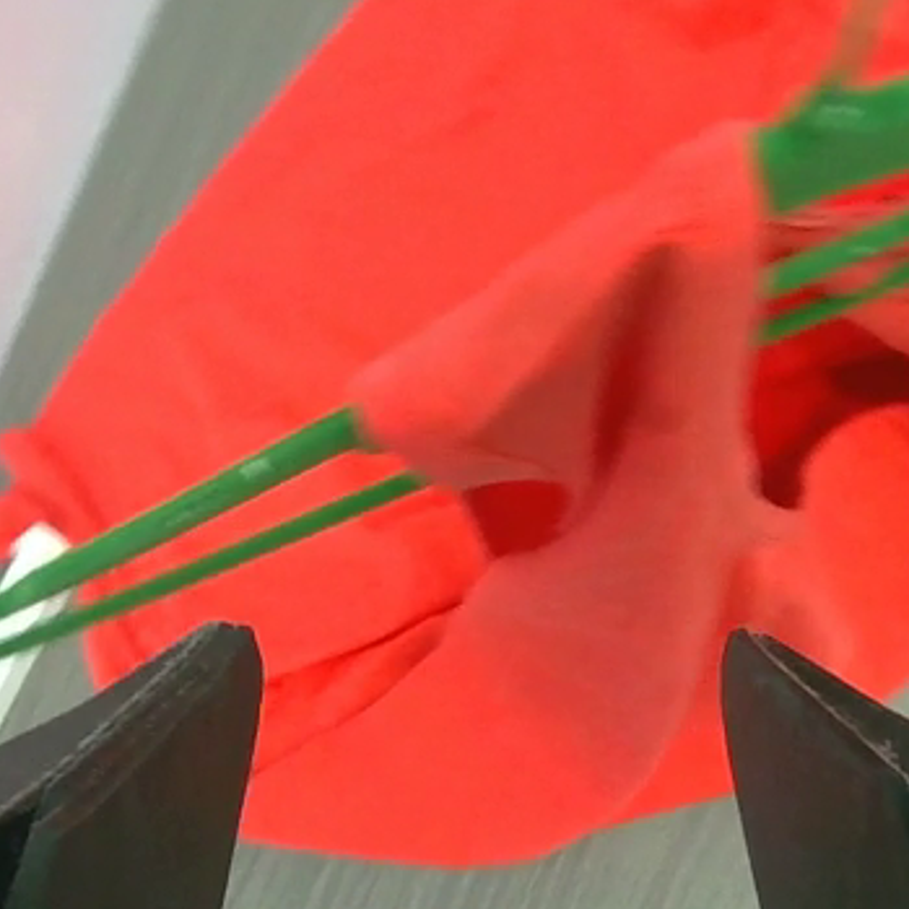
**Operator check: the red fabric at pixel column 460, row 237 left or right of TCP?**
left

**Along the tool's pointing axis, how far past the tip is the red fabric at pixel column 460, row 237?**
0.350 m

